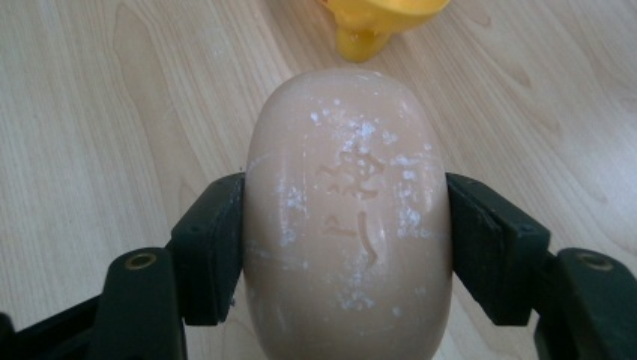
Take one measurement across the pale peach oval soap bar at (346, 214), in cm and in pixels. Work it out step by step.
Real size: about 5.2 cm
Endpoints: (244, 214), (448, 214)
Apparent size = 448 - 244 = 204 px
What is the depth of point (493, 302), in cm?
7.3
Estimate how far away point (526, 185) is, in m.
0.192
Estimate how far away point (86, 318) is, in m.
0.063
